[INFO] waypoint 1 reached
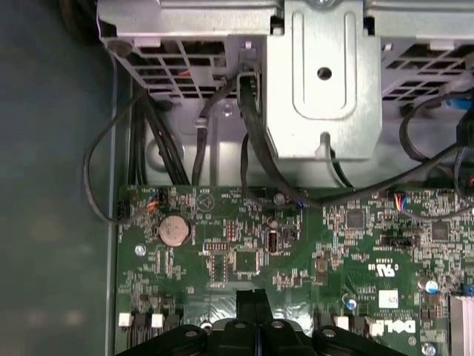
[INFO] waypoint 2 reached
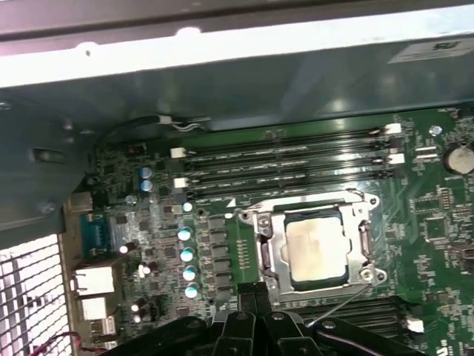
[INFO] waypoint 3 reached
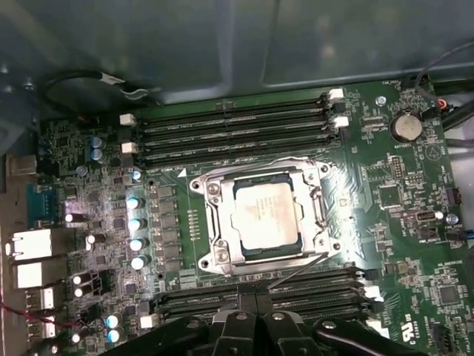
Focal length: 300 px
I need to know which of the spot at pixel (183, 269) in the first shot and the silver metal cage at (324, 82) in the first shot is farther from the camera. Of the spot at pixel (183, 269) in the first shot and the silver metal cage at (324, 82) in the first shot, the more remote from the camera is the spot at pixel (183, 269) in the first shot.
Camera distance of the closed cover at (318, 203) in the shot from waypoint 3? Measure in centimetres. The closed cover at (318, 203) in the shot from waypoint 3 appears at a camera distance of 20.8 cm.
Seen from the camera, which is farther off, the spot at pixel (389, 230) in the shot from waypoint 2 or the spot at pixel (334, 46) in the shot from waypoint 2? Comparing how far the spot at pixel (389, 230) in the shot from waypoint 2 and the spot at pixel (334, 46) in the shot from waypoint 2 are from the camera, the farther is the spot at pixel (389, 230) in the shot from waypoint 2.
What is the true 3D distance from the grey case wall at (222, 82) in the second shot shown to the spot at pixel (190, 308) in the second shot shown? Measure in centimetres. The straight-line distance between the grey case wall at (222, 82) in the second shot shown and the spot at pixel (190, 308) in the second shot shown is 16.6 cm.
